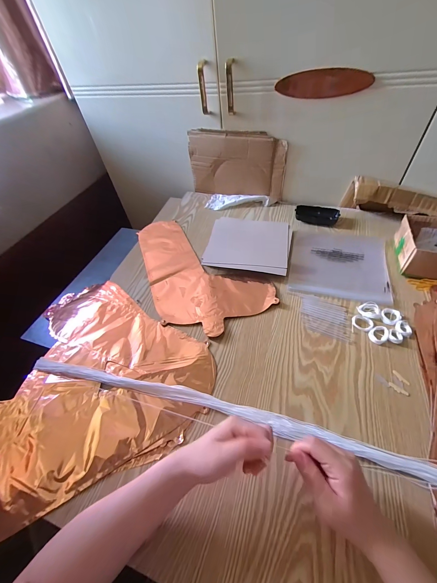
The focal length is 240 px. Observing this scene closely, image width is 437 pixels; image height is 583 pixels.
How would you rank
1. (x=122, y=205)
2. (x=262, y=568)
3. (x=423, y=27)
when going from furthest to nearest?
1. (x=122, y=205)
2. (x=423, y=27)
3. (x=262, y=568)

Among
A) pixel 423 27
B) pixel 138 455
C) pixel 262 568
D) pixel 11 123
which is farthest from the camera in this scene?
pixel 11 123

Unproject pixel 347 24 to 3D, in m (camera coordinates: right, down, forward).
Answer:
(0.280, -0.581, 0.532)

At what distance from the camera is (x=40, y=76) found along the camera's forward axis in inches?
35.82

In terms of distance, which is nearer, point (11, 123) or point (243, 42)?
point (243, 42)

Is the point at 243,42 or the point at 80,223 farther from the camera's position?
the point at 80,223

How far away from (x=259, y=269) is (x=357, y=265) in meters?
0.220

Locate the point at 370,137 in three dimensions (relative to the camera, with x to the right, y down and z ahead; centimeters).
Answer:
(36.3, -36.7, 58.3)

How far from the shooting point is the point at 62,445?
38.6cm

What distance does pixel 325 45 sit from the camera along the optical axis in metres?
0.560

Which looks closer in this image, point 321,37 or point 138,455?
point 138,455

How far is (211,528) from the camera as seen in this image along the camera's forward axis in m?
0.304

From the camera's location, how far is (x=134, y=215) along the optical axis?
108.9cm

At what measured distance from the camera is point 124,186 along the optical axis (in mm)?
1020

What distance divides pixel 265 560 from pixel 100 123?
1.166 metres

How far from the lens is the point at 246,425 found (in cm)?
26.8

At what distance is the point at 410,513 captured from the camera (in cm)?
29.5

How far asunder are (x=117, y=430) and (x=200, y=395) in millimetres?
145

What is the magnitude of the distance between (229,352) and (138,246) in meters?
0.398

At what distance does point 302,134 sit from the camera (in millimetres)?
606

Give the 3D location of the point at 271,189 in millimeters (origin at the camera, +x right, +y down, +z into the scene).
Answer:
(158, -302, 725)

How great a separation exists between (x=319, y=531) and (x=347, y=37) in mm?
905

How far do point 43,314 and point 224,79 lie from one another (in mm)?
691
